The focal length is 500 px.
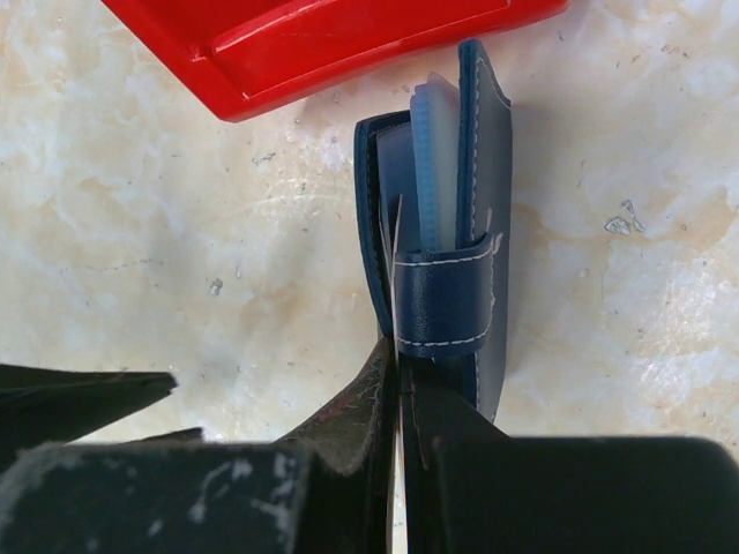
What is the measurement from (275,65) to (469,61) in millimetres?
76

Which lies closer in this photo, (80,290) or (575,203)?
(575,203)

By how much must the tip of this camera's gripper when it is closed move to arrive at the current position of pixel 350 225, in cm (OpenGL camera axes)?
(-1.8, 4.2, -5.4)

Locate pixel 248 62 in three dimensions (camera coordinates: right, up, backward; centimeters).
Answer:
(-3.7, 6.7, -16.1)

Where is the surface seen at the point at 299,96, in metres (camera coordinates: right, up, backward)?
(-0.023, 0.061, -0.170)

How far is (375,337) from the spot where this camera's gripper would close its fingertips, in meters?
0.060

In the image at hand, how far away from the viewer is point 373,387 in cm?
10.4

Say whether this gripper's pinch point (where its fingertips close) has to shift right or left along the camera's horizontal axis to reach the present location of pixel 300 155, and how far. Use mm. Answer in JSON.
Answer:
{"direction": "left", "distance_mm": 38}

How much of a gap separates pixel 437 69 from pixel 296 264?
0.096 metres

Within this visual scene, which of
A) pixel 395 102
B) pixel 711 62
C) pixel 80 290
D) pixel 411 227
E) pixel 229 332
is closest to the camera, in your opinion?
pixel 411 227

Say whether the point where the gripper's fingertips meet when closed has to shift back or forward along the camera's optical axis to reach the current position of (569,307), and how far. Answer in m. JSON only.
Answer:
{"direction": "forward", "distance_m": 0.026}

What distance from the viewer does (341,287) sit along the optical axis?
8.25 inches

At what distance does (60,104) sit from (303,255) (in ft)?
0.472

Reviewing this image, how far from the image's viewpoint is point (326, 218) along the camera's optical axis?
20.6cm

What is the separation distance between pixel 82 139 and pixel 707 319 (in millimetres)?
277

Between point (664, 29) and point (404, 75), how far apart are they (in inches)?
3.40

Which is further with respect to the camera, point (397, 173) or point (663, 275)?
point (663, 275)

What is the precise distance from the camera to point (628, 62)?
0.152 m

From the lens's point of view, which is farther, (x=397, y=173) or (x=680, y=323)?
(x=680, y=323)

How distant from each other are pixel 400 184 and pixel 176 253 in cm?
15.3

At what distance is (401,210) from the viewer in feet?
0.397

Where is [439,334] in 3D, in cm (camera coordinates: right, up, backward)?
(1.5, -1.2, -10.4)

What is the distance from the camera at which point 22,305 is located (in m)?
0.290

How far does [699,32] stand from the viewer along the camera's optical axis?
143mm

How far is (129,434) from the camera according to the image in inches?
10.96

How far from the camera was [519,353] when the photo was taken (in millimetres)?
185

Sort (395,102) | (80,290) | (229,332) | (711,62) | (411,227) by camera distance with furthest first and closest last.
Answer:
1. (80,290)
2. (229,332)
3. (395,102)
4. (711,62)
5. (411,227)
